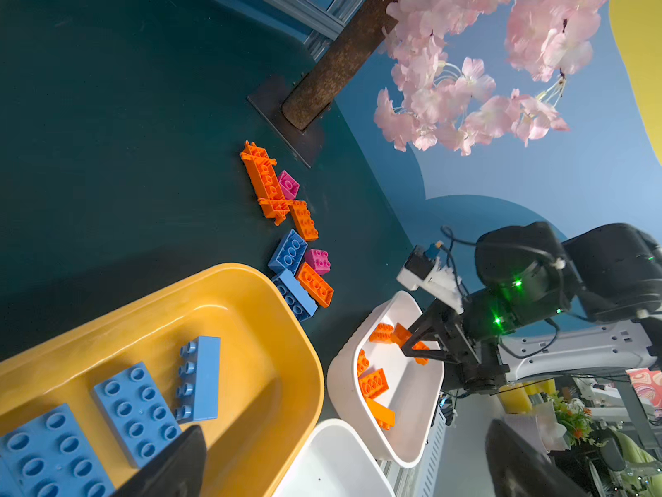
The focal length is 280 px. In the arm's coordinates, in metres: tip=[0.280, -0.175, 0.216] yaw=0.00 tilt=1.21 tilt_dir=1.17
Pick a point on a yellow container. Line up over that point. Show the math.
Yellow container: at (228, 302)
Spot straight below the gripper: (148, 458)
Error right in the image ≈ 0.028 m
Error up in the image ≈ 0.129 m
Image right, in the arm's axes = (cos(yaw), sin(yaw)) = (cos(0.00), sin(0.00)) = (1.000, 0.000)
Image up, in the arm's axes = (-sin(yaw), cos(yaw)) = (0.000, 1.000)
Move = error right · image right + error up · image up = 0.028 · (1.000, 0.000) + 0.129 · (0.000, 1.000) = (0.028, 0.129) m
Goal = tip + move = (0.280, -0.175) + (0.028, 0.129) = (0.308, -0.046) m
Distance to move = √(0.028² + 0.129²) = 0.132 m
Lined up to begin with (within 0.02 m)? 0.132 ≥ 0.02, so no
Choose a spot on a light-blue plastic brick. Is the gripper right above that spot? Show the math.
Light-blue plastic brick: at (131, 402)
Spot straight below the gripper: (148, 458)
Error right in the image ≈ -0.027 m
Error up in the image ≈ 0.031 m
Image right, in the arm's axes = (cos(yaw), sin(yaw)) = (cos(0.00), sin(0.00)) = (1.000, 0.000)
Image up, in the arm's axes = (-sin(yaw), cos(yaw)) = (0.000, 1.000)
Move = error right · image right + error up · image up = -0.027 · (1.000, 0.000) + 0.031 · (0.000, 1.000) = (-0.027, 0.031) m
Goal = tip + move = (0.280, -0.175) + (-0.027, 0.031) = (0.253, -0.144) m
Distance to move = √((-0.027)² + 0.031²) = 0.041 m
Lined up (within 0.02 m)? 0.041 ≥ 0.02, so no
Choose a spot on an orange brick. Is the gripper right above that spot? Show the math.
Orange brick: at (374, 385)
Spot straight below the gripper: (148, 458)
Error right in the image ≈ 0.272 m
Error up in the image ≈ 0.089 m
Image right, in the arm's axes = (cos(yaw), sin(yaw)) = (cos(0.00), sin(0.00)) = (1.000, 0.000)
Image up, in the arm's axes = (-sin(yaw), cos(yaw)) = (0.000, 1.000)
Move = error right · image right + error up · image up = 0.272 · (1.000, 0.000) + 0.089 · (0.000, 1.000) = (0.272, 0.089) m
Goal = tip + move = (0.280, -0.175) + (0.272, 0.089) = (0.552, -0.086) m
Distance to move = √(0.272² + 0.089²) = 0.286 m
Lined up (within 0.02 m)? 0.286 ≥ 0.02, so no
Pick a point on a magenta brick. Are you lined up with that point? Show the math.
Magenta brick: at (316, 257)
Spot straight below the gripper: (148, 458)
Error right in the image ≈ 0.139 m
Error up in the image ≈ 0.237 m
Image right, in the arm's axes = (cos(yaw), sin(yaw)) = (cos(0.00), sin(0.00)) = (1.000, 0.000)
Image up, in the arm's axes = (-sin(yaw), cos(yaw)) = (0.000, 1.000)
Move = error right · image right + error up · image up = 0.139 · (1.000, 0.000) + 0.237 · (0.000, 1.000) = (0.139, 0.237) m
Goal = tip + move = (0.280, -0.175) + (0.139, 0.237) = (0.419, 0.062) m
Distance to move = √(0.139² + 0.237²) = 0.275 m
Lined up (within 0.02 m)? 0.275 ≥ 0.02, so no
